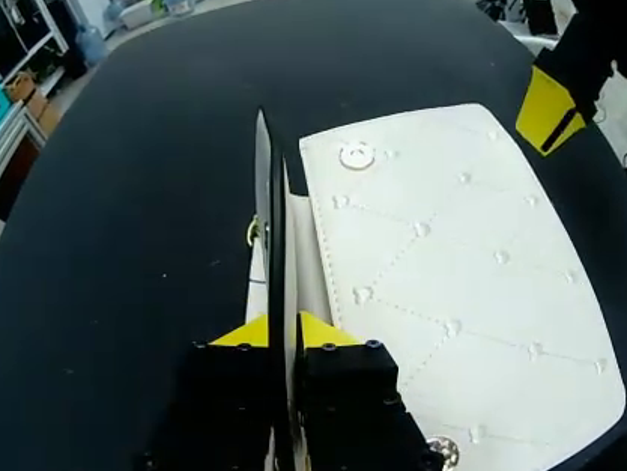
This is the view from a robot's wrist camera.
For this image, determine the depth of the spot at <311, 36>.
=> 13.7 inches
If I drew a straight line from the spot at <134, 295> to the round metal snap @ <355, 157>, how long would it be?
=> 7.5 inches
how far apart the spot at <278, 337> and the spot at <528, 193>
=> 8.2 inches
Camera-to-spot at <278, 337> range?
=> 3.8 inches
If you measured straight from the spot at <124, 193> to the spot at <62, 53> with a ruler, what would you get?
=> 148.0 inches
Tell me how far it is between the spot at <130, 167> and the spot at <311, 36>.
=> 10.7 inches
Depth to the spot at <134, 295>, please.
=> 7.8 inches
